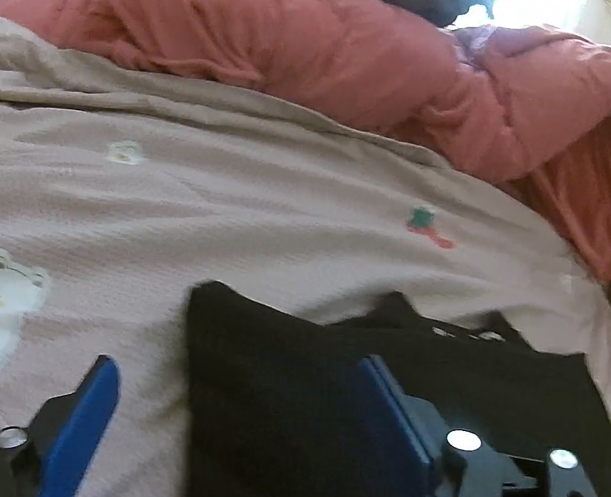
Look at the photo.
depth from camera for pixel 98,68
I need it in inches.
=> 13.4
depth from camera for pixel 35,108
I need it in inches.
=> 11.6
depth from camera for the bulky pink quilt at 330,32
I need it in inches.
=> 15.6
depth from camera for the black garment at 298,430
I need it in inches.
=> 6.4
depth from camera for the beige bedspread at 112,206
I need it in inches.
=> 9.4
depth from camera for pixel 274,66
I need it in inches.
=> 15.4
